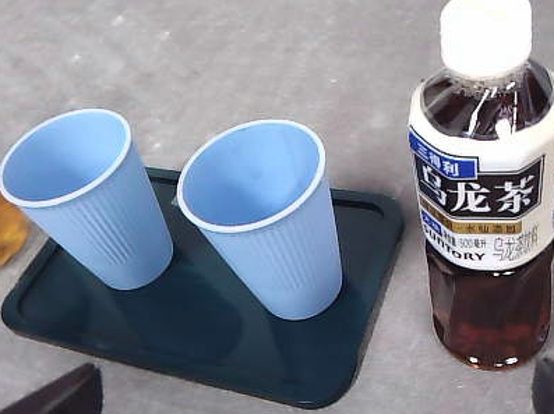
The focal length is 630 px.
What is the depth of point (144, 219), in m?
0.410
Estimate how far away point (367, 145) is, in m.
0.486
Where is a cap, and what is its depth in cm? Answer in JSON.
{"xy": [487, 20], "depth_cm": 21.4}
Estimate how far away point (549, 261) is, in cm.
29.1
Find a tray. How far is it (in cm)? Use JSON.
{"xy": [196, 326], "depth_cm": 41.1}
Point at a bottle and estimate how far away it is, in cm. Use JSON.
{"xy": [487, 121], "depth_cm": 22.7}
